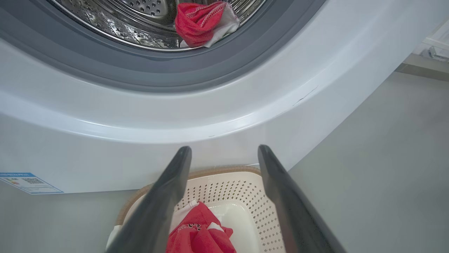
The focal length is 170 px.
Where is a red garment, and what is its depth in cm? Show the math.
Location: (198, 17)
Opposite edges: (175, 25), (218, 23)
Size in pixels = sqrt((218 - 175)**2 + (25 - 23)**2) = 43 px
Physical size ~ 4.8 cm
Distance from the camera = focal length * physical size / size in pixels = 170 * 4.8 / 43 = 19.0 cm
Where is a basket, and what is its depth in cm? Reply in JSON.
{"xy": [226, 187], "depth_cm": 36.5}
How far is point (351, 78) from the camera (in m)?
0.197
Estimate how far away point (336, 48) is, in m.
0.177
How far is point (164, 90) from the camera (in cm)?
19.2
